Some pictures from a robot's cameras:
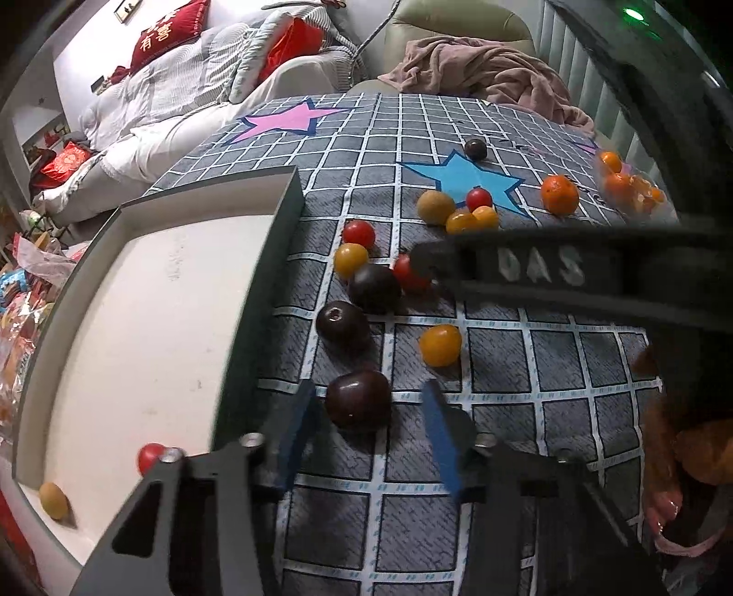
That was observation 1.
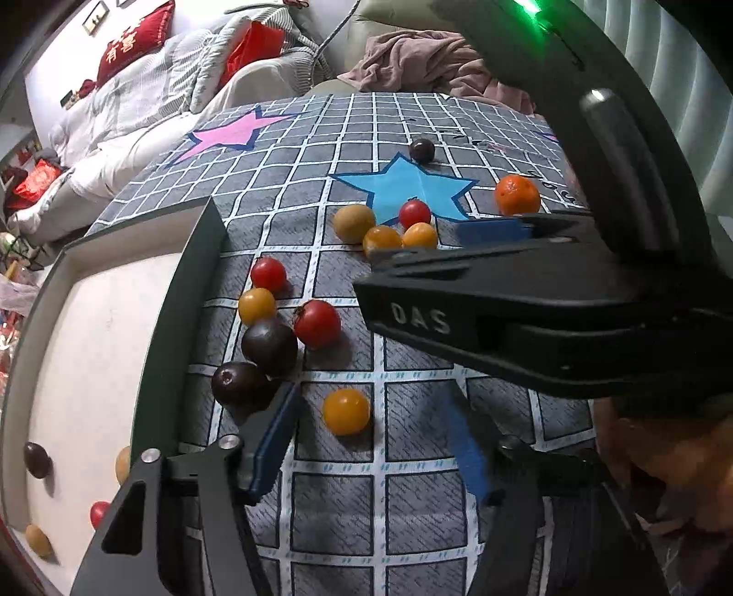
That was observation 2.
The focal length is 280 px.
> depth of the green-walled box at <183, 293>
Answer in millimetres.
131 mm
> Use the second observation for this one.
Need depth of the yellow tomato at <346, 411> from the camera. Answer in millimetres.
106 mm
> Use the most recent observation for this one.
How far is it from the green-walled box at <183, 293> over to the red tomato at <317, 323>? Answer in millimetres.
81 mm
